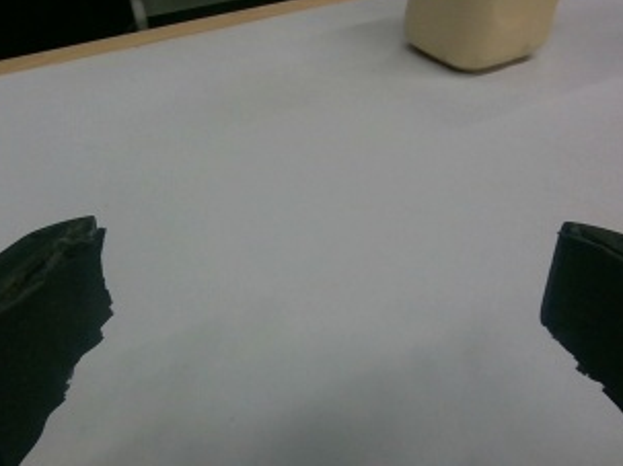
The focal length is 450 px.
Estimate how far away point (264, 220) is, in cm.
21.1
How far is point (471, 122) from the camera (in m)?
0.27
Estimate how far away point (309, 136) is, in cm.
26.4
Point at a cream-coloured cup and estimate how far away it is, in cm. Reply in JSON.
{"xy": [480, 15], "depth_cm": 27.9}
